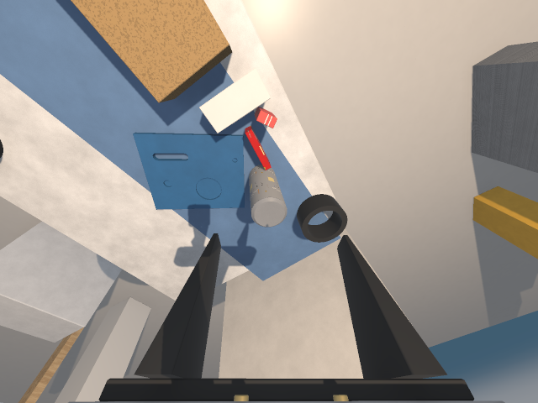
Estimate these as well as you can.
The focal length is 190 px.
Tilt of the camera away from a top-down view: 32°
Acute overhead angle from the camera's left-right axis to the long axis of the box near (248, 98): 30°
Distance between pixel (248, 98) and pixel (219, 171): 14.5 cm
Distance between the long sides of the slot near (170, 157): 1.4 cm
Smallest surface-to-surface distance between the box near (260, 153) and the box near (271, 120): 1.9 cm
